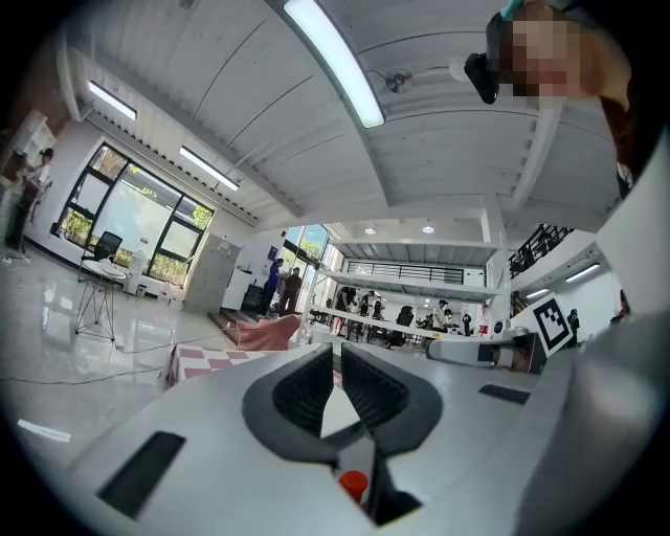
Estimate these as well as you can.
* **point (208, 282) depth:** 309 cm
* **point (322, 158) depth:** 195 cm
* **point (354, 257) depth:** 243 cm
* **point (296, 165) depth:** 216 cm
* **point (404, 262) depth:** 207 cm
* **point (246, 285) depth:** 393 cm
